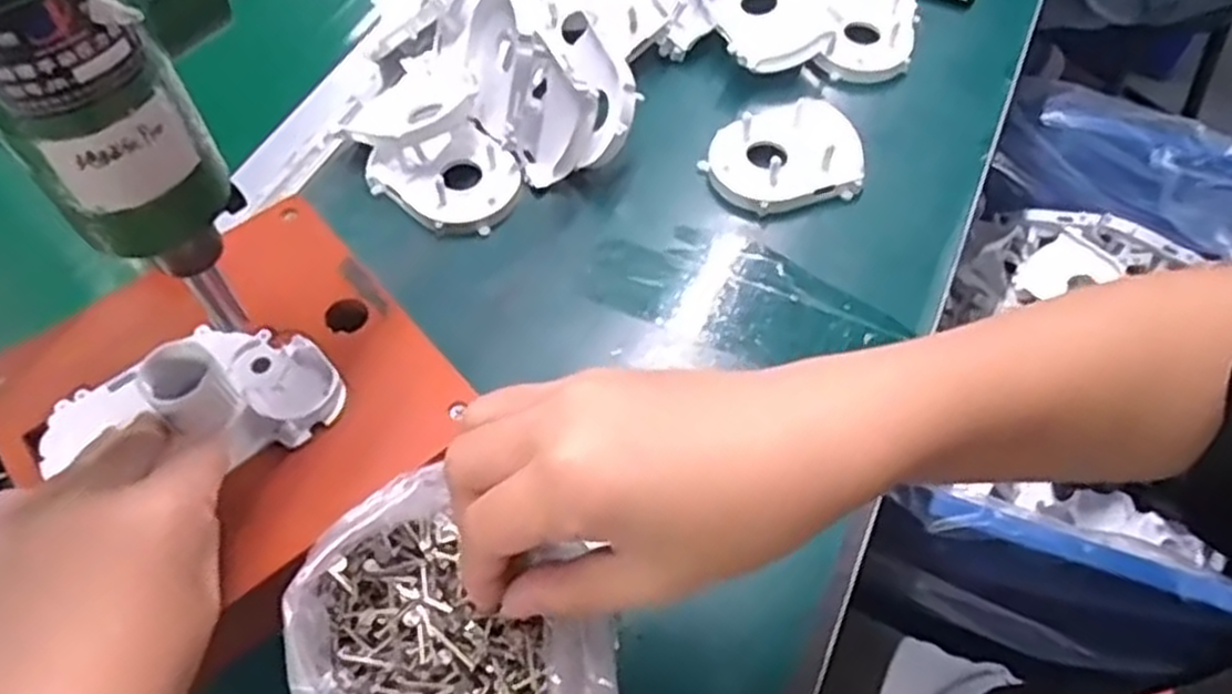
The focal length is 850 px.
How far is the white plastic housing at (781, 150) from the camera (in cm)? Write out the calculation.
Opposite edges: (698, 169), (861, 139)
Actual size ≈ 9.3 cm
Size in the image = √((861 - 698)² + (169 - 139)²) = 166 px
Distance = focal length · actual size / size in the image = 850 · 9.3 / 166 = 47.6 cm
